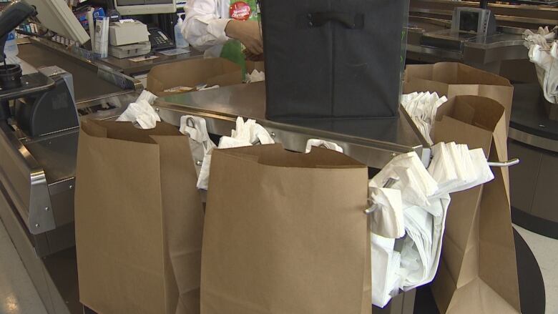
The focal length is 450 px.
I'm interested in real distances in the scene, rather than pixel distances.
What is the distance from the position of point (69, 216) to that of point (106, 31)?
7.67 feet

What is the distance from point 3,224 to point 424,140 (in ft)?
8.77

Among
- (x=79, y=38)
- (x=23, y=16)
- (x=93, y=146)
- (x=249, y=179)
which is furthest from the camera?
(x=79, y=38)

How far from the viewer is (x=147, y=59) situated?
3254 mm

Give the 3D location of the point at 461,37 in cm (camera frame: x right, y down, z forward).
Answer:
(138, -90, 336)

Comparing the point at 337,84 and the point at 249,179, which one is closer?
the point at 249,179

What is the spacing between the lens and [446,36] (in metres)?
3.45

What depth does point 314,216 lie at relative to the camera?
2.39 ft

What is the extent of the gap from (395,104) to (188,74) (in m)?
0.91

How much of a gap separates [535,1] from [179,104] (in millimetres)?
4329

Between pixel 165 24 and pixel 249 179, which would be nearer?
pixel 249 179

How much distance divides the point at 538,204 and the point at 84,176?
2413 millimetres

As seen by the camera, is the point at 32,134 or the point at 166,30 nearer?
the point at 32,134

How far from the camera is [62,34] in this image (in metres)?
2.25

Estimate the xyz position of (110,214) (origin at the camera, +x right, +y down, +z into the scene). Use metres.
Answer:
(-0.35, 0.12, 0.93)

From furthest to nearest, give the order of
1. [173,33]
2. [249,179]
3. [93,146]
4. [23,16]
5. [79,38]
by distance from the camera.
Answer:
[173,33] > [79,38] > [23,16] > [93,146] > [249,179]

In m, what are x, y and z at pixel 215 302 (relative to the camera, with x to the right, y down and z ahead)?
(-0.12, 0.28, 0.85)

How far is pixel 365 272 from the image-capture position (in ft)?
2.61

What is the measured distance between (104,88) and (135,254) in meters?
1.28

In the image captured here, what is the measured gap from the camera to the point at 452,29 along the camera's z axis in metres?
3.64

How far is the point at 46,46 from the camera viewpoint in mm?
3203

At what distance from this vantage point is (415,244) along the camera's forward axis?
95 cm

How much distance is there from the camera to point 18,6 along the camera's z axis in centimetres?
135
